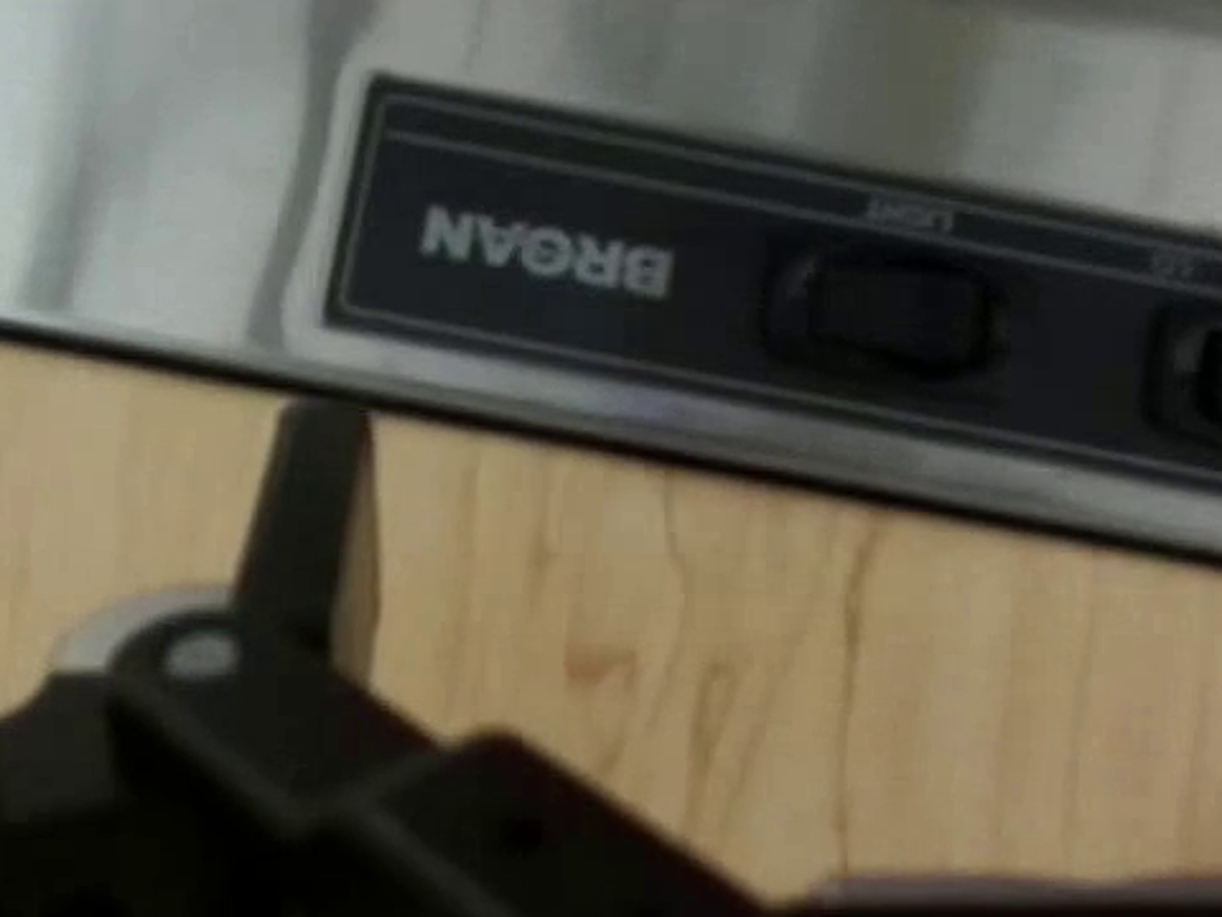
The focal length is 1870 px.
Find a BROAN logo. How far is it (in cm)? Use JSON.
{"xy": [482, 240], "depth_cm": 21.7}
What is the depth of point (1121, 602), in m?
0.218
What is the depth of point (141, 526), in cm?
21.3
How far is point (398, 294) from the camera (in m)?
0.216
